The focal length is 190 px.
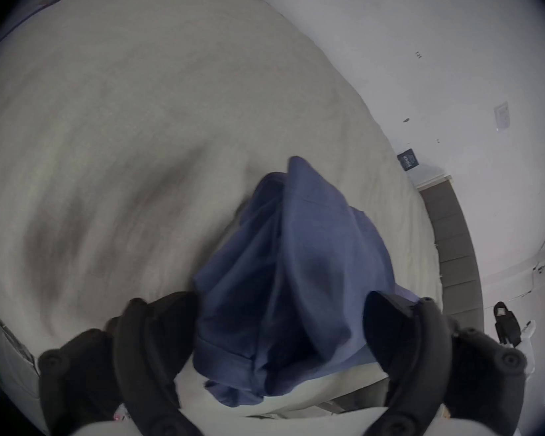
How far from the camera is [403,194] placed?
59.8 centimetres

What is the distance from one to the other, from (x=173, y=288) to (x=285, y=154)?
0.515ft

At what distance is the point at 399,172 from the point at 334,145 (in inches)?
24.84

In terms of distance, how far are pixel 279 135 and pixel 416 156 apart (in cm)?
139.5

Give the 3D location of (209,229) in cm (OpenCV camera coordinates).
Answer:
(-4.1, 0.7, 11.7)

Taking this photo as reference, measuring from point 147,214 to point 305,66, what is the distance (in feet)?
1.460

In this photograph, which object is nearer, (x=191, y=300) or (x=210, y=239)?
(x=191, y=300)

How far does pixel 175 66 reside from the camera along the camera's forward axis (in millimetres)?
123

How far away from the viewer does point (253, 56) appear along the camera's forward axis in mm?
208

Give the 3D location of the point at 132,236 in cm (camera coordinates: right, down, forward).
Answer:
(-7.7, 1.0, 8.5)

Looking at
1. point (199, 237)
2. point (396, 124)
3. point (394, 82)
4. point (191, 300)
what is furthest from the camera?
point (396, 124)

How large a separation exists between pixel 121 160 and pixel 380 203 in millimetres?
417

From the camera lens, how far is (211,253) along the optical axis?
11.3cm

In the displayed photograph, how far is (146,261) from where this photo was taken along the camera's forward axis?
0.286ft

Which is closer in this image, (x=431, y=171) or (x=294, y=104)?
(x=294, y=104)

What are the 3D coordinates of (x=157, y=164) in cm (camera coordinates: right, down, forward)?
(-7.4, -3.3, 10.3)

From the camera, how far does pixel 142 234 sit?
8.9 centimetres

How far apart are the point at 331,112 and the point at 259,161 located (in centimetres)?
25.6

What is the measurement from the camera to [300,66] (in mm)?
315

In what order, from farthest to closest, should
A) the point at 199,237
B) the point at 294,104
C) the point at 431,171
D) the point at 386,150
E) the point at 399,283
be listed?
the point at 431,171
the point at 386,150
the point at 399,283
the point at 294,104
the point at 199,237

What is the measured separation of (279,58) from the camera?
0.856 ft

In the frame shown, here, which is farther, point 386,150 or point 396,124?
point 396,124

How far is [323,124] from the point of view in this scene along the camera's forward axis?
0.892ft
